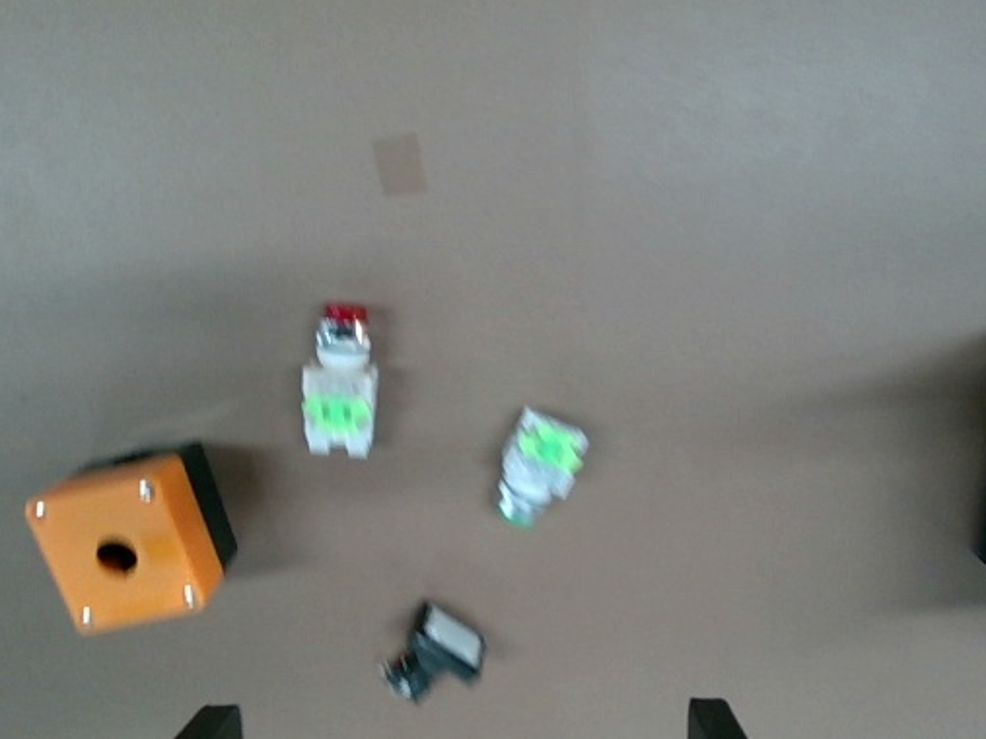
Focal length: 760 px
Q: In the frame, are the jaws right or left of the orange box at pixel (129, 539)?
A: right
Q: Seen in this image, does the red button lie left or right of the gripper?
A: left
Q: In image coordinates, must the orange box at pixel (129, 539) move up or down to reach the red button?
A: up
